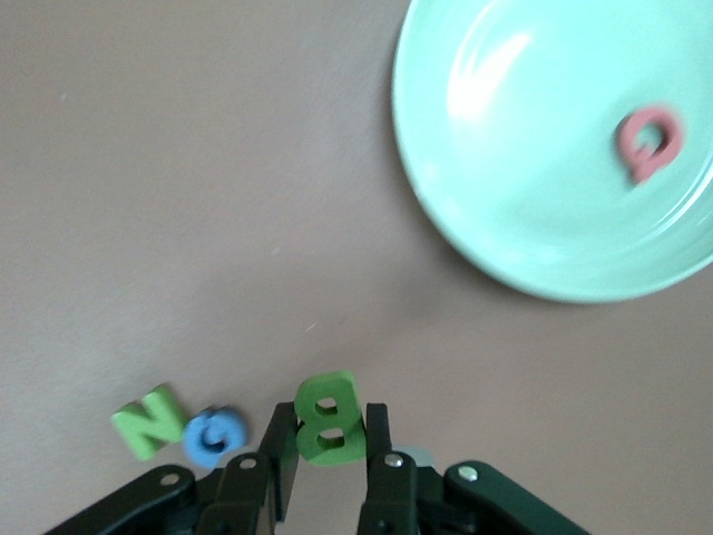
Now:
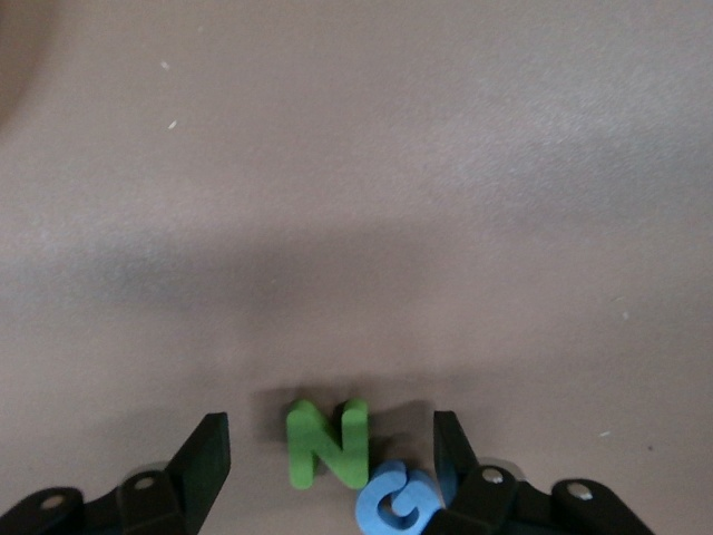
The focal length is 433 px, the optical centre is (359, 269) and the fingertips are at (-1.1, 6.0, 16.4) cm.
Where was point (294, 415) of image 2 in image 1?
[116, 415]
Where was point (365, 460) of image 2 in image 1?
[176, 421]
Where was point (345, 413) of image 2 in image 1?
[144, 398]
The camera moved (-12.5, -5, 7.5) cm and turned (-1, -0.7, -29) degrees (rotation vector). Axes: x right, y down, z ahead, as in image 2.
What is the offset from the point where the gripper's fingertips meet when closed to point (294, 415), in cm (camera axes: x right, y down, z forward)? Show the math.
Same point in image 1: (116, 415)
Lens distortion: small
Corrected for the turn = (116, 415) rotated by (1, 0.7, 29) degrees = (86, 273)
Disparity in x = 86 - 294 = -208 px
Pixels from centre = 86 - 359 = -273 px
Depth = (focal length * move right - pixels from centre * move ahead) / disparity = (433 * (-12.5) - (-273) * 7.5) / (-208) = (-5412.5 - (-2047.5)) / (-208) = -3365 / (-208) = 16.2 cm
Right of the camera = (x - centre x) * depth / focal length = (294 - 359) * 16.2 / 433 = -2.4 cm
Down from the camera = (y - centre y) * depth / focal length = (415 - 269) * 16.2 / 433 = 5.5 cm
From the fingertips = (right, down, depth) - fingertips = (-2.4, 5.5, 16.2) - (-1.1, 6.0, 16.4) = (-1.3, -0.5, -0.2) cm
If I closed now, would that point be between the fingertips? yes
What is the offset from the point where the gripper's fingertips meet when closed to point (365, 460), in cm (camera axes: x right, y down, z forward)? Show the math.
Same point in image 1: (176, 421)
Lens distortion: small
Corrected for the turn = (176, 421) rotated by (1, 0.7, 29) degrees = (134, 307)
Disparity in x = 134 - 365 = -231 px
Pixels from centre = 134 - 359 = -225 px
Depth = (focal length * move right - pixels from centre * move ahead) / disparity = (433 * (-12.5) - (-225) * 7.5) / (-231) = (-5412.5 - (-1687.5)) / (-231) = -3725 / (-231) = 16.1 cm
Right of the camera = (x - centre x) * depth / focal length = (365 - 359) * 16.1 / 433 = 0.2 cm
Down from the camera = (y - centre y) * depth / focal length = (460 - 269) * 16.1 / 433 = 7.1 cm
From the fingertips = (right, down, depth) - fingertips = (0.2, 7.1, 16.1) - (-1.1, 6.0, 16.4) = (1.3, 1.1, -0.3) cm
If I closed now, would that point be between the fingertips? maybe
